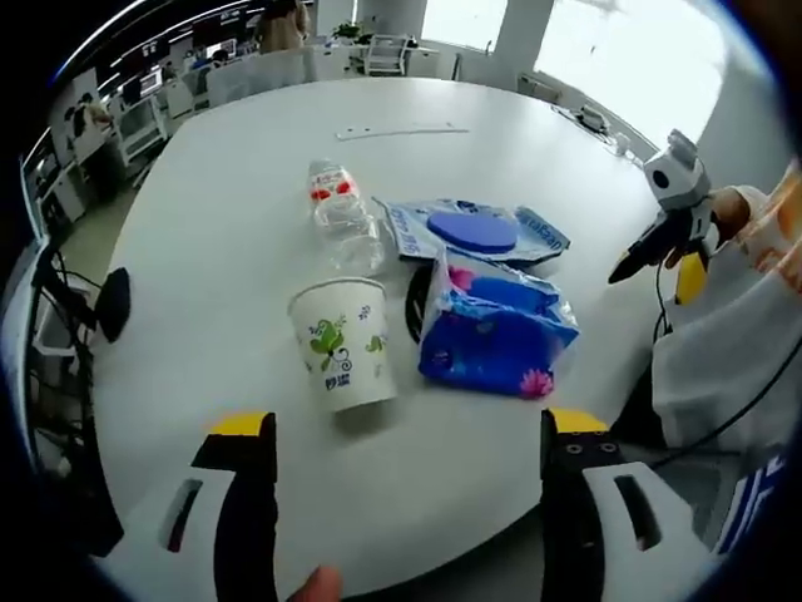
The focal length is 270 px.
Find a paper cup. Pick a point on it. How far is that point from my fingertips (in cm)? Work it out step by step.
Where the fingertips would meet: pixel (403, 400), depth ≈ 12.4 cm
Paper cup: pixel (341, 344), depth ≈ 15.3 cm
Ahead = object depth - fingertip depth = 15.3 - 12.4 = 2.9 cm
Right of the fingertips ≈ -3.8 cm
Down from the fingertips ≈ -2.3 cm
Straight-line distance = sqrt(ahead^2 + right^2 + down^2) = sqrt(2.9^2 + (-3.8)^2 + (-2.3)^2) = 5.3 cm
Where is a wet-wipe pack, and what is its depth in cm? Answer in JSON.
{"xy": [474, 231], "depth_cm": 26.9}
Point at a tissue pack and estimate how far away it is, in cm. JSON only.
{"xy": [495, 326], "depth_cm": 18.9}
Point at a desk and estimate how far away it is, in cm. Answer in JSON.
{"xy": [501, 138], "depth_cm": 51.2}
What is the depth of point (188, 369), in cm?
17.3
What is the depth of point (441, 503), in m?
0.15
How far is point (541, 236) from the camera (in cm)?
28.8
